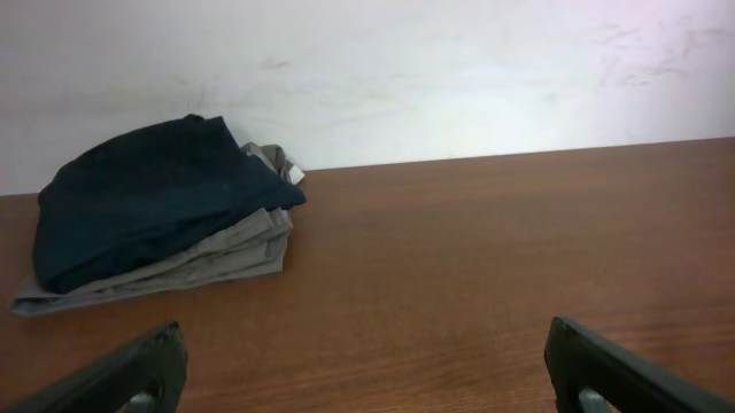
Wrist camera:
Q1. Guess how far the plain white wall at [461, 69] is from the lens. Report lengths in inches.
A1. approximately 23.0 in

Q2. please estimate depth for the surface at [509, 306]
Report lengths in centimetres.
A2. approximately 34.5 cm

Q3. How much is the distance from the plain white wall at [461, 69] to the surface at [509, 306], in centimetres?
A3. approximately 39.2 cm

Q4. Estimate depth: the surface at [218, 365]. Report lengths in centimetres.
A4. approximately 29.6 cm

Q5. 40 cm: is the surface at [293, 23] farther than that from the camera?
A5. yes

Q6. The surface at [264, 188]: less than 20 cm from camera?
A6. no

